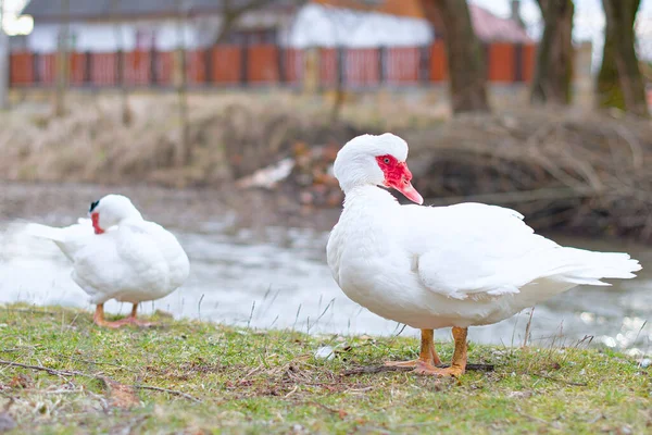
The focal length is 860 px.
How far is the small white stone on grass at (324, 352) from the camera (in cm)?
544.7
